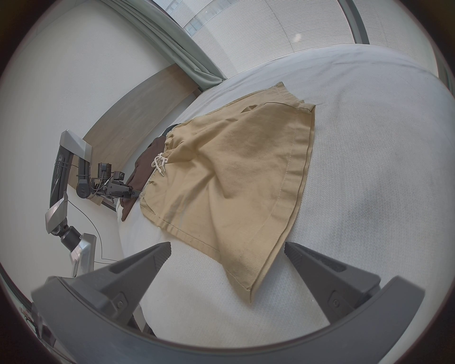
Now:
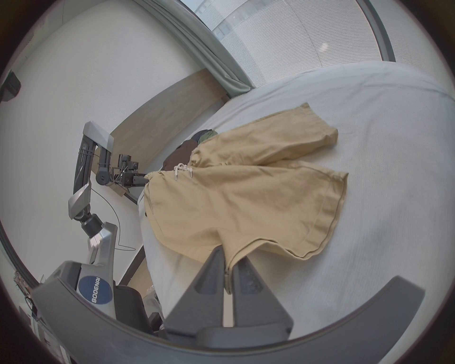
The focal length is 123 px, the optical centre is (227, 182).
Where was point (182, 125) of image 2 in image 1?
[153, 123]
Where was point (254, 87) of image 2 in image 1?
[225, 79]
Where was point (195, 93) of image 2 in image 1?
[166, 90]
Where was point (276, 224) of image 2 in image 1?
[241, 209]
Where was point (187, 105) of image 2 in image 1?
[157, 102]
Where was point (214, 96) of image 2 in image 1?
[185, 91]
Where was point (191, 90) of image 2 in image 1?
[161, 87]
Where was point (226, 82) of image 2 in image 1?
[196, 75]
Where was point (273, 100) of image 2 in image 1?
[242, 86]
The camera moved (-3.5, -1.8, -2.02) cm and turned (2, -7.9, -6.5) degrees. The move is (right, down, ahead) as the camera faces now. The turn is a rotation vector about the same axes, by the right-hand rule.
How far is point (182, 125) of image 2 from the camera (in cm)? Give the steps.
In image 1: (153, 123)
Lens distortion: too large to triangulate
Depth: about 100.2 cm
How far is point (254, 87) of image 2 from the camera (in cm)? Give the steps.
In image 1: (225, 79)
Lens distortion: too large to triangulate
Depth: about 105.5 cm
